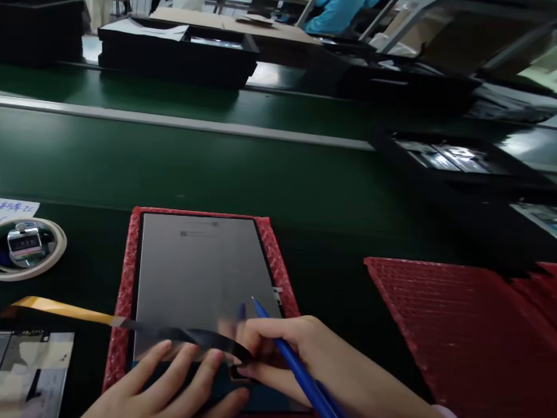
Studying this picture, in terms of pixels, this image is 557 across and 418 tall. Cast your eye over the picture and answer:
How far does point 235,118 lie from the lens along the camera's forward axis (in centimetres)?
150.1

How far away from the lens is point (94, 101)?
0.673 m

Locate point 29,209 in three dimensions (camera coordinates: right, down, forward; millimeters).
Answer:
(-308, 5, 229)

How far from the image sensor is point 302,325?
0.241 metres

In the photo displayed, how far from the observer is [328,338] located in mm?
236

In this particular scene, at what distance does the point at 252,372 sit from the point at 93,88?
1.046m

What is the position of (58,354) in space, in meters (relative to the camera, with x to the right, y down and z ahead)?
(-0.182, 0.178, 0.170)

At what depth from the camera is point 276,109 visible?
145.5 centimetres

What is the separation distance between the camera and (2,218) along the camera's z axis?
0.206 m

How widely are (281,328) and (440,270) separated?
0.321m

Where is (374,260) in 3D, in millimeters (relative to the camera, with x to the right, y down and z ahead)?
(116, 91, 441)

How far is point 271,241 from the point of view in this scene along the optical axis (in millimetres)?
375

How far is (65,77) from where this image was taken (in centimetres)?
62.5

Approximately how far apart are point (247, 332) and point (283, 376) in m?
0.043

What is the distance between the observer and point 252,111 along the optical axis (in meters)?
1.470
